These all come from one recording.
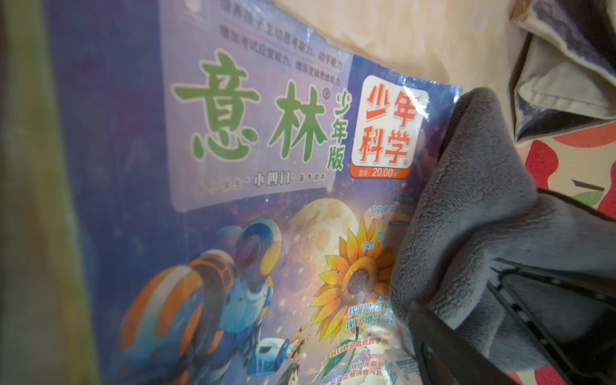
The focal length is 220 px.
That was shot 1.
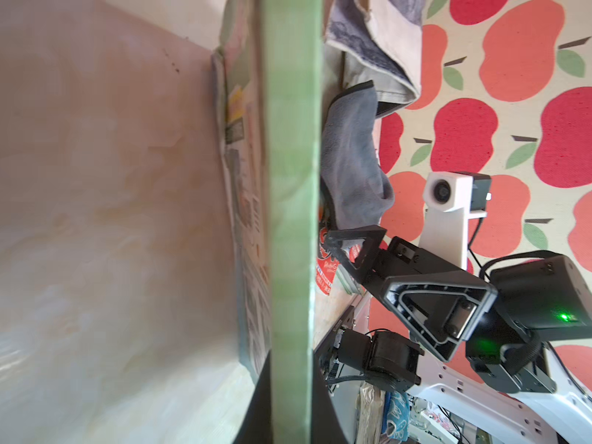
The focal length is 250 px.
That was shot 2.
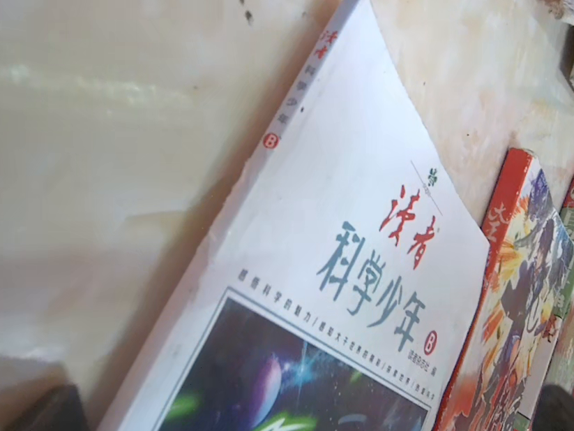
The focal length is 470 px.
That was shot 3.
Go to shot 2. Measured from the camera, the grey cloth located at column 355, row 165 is 16 in away.
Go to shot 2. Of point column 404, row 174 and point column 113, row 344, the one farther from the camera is point column 404, row 174.
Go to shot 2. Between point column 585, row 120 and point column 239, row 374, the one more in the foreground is point column 239, row 374.
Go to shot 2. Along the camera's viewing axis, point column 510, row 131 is 23 in out.
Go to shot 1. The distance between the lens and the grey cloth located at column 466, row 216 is 5 in.
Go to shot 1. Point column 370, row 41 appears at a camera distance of 5 in.
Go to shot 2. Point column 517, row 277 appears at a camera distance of 9 in.
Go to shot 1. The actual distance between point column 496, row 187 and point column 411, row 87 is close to 3 in.
